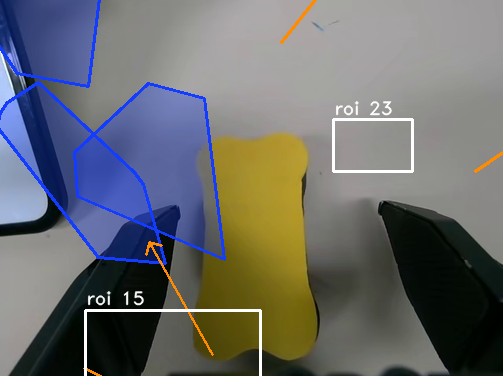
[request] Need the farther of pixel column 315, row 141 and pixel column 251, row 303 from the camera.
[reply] pixel column 315, row 141
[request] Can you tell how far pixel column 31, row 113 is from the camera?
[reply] about 9.0 cm
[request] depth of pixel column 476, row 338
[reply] about 6.2 cm
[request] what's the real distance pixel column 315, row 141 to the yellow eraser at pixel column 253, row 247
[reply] about 4.6 cm
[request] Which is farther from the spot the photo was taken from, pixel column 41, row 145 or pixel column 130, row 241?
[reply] pixel column 41, row 145
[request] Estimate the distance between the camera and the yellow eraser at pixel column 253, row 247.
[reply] about 8.9 cm
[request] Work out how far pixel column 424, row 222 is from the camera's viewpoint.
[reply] about 7.7 cm
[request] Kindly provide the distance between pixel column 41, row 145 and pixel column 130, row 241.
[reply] about 4.9 cm
